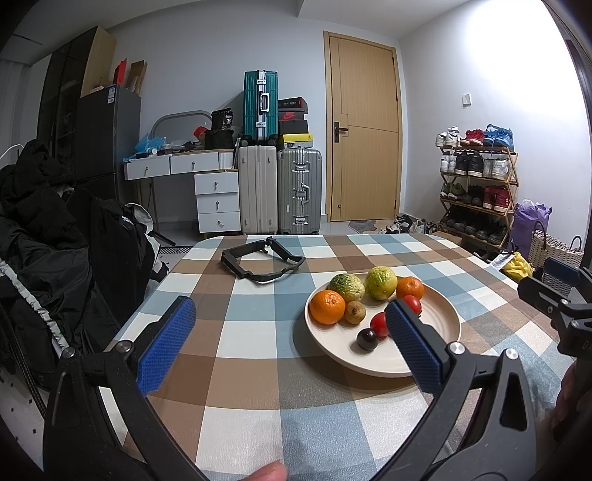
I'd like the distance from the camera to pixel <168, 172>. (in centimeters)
155.3 centimeters from the camera.
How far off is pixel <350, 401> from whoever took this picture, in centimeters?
About 15.4 centimeters.
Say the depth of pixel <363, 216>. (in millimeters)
2520 millimeters from the camera.
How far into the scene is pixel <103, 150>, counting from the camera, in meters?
Maybe 1.348 meters.
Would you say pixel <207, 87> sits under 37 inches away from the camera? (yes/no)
No
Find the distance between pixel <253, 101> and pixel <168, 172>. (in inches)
34.1 inches
